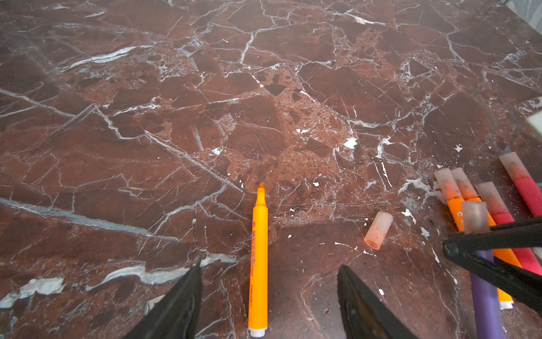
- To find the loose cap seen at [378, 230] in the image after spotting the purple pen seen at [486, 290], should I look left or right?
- Left
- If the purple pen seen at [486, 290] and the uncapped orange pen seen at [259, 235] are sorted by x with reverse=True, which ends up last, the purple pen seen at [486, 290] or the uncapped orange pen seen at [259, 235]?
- The uncapped orange pen
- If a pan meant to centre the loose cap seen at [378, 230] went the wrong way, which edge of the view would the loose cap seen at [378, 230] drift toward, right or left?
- Right
